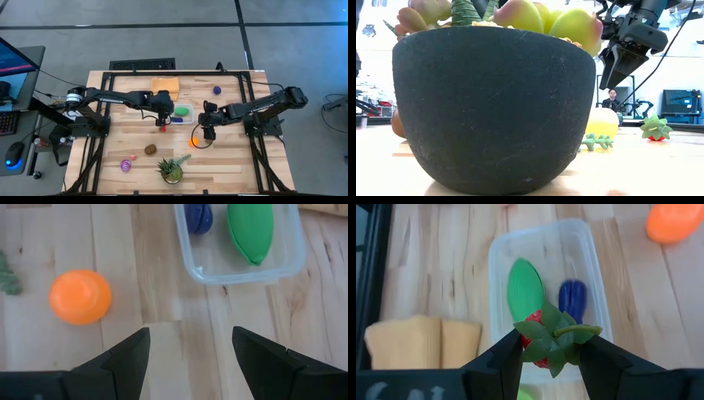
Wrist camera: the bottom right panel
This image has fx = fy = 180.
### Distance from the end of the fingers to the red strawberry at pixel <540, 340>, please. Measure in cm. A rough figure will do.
2

